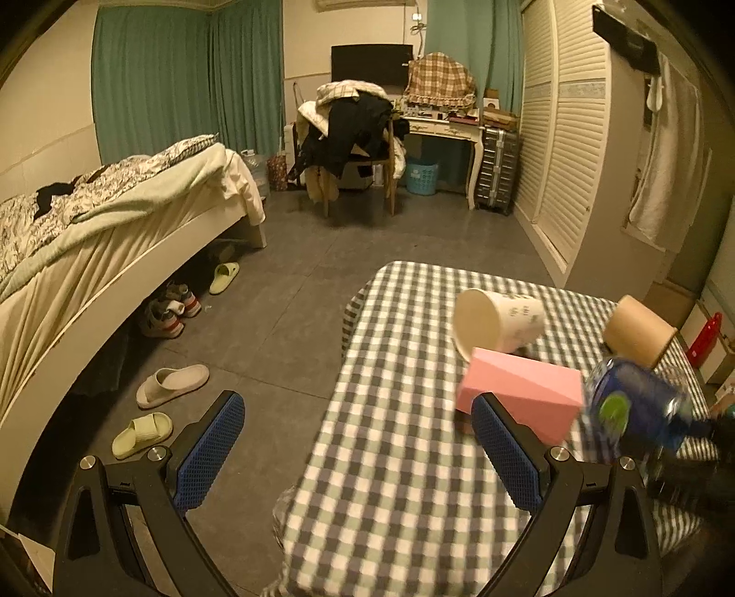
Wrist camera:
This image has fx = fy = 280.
Give the depth of the pink cup seen at (524, 395) relative to the camera.
A: 1.03 m B: 0.17 m C: 0.57 m D: 0.31 m
-> B
depth of point (255, 149)
A: 2.74 m B: 1.31 m C: 0.62 m D: 5.75 m
-> A
distance from point (524, 106) to the pink cup seen at (524, 395)?
A: 2.72 m B: 1.86 m
-> A
Looking at this photo, is point (524, 106) or point (416, 380) farther from where the picture was taken?
A: point (524, 106) B: point (416, 380)
-> A
depth of point (363, 266)
A: 0.65 m B: 0.95 m C: 2.02 m D: 1.38 m
-> D
Taking point (349, 109) as the reference, how far behind it is point (432, 168) in depth?
A: 2.01 m B: 4.19 m C: 0.97 m
-> C
Quick one: depth of point (343, 200)?
A: 2.16 m B: 1.13 m C: 0.59 m
-> A
